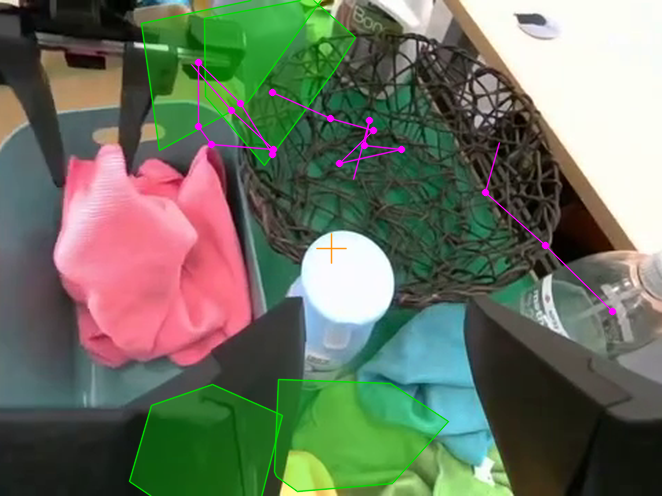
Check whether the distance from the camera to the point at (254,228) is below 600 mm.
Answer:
Yes.
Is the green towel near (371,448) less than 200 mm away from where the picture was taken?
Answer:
No.
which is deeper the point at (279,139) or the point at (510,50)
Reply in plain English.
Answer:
I'd go with the point at (510,50).
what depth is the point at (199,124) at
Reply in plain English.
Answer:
Maybe 407 mm.
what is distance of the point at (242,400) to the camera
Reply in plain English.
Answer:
Maybe 62 mm.
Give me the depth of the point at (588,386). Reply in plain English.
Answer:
It's 62 mm away.
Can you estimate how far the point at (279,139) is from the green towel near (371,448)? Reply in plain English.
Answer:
Looks like 325 mm.
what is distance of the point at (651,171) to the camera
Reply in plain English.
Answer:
578 mm, roughly.
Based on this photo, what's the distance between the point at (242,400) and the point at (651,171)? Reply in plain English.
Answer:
They're about 687 mm apart.
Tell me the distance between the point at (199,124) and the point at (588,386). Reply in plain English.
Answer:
approx 399 mm
